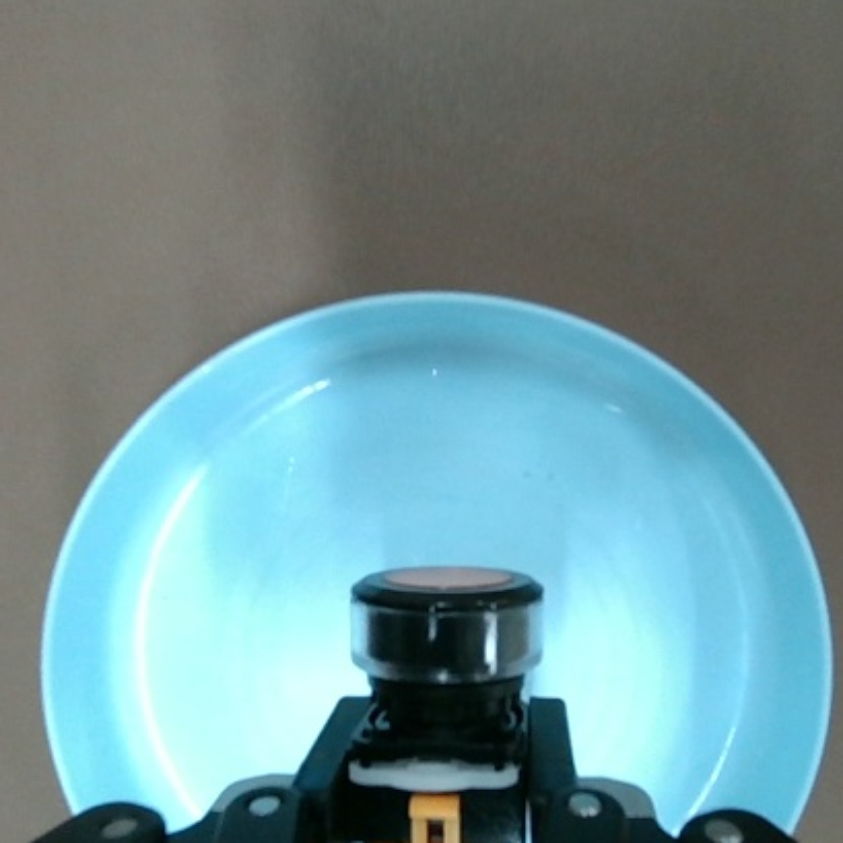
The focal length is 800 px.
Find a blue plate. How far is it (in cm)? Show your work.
Location: (392, 429)
Edge pixels: (60, 560), (813, 560)
Span in pixels = 813 − 60 = 753 px
Physical span ≈ 17.4 cm
Distance from the camera = focal length × physical span ÷ span in pixels = 800 × 17.4 ÷ 753 = 18.5 cm
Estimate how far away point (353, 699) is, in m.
0.159
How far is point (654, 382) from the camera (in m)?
0.181
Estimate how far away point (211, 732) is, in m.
0.197
